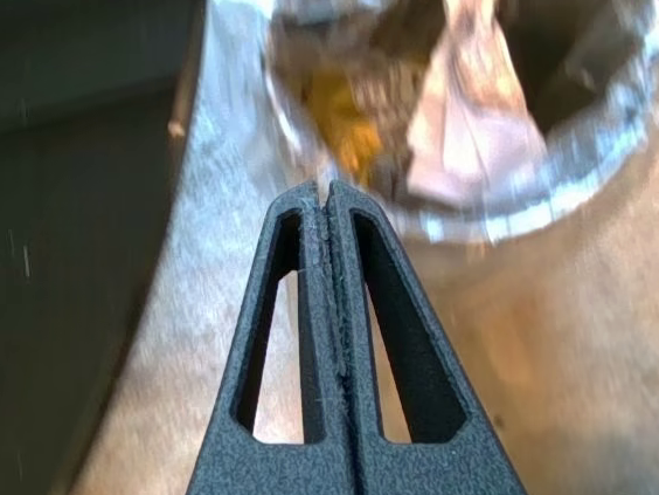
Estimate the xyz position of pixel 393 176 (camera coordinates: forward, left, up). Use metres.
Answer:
(0.513, -0.040, 0.047)

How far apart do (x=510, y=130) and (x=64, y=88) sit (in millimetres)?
295

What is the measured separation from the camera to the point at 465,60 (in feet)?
1.593

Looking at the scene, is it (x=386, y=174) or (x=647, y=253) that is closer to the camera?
(x=386, y=174)

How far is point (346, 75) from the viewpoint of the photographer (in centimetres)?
55.1

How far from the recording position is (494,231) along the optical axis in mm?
367

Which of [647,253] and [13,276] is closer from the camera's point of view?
[13,276]

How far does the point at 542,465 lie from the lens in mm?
652

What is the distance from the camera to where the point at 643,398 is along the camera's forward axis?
25.96 inches

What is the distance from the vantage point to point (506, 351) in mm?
662

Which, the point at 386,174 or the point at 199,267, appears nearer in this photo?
the point at 386,174

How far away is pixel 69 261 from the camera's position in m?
0.253

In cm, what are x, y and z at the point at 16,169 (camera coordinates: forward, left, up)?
(25.4, 10.8, 2.7)

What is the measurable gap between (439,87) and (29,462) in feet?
1.155

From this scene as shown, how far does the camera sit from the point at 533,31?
1.526 feet

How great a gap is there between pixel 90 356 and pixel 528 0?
1.098 ft

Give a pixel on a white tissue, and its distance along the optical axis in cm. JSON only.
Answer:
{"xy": [469, 111], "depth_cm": 48.7}

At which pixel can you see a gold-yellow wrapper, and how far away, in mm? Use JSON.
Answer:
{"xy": [342, 117], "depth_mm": 553}

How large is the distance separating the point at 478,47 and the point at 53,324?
0.328 meters
